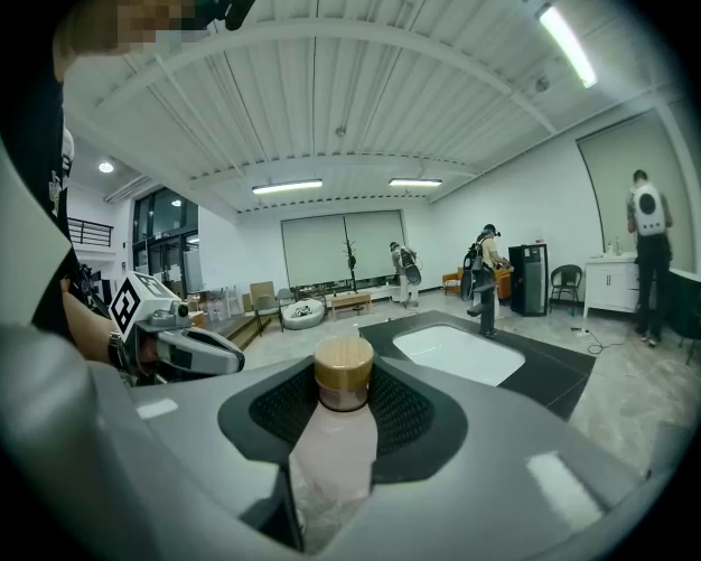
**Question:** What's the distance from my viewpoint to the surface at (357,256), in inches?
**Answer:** about 180.8 in

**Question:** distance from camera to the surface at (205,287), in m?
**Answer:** about 3.684 m

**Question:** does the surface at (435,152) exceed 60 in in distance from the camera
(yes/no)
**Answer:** yes

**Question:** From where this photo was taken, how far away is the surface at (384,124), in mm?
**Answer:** about 1722 mm

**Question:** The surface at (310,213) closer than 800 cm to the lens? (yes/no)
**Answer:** yes

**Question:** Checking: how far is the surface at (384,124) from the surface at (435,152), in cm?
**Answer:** about 124.2 cm

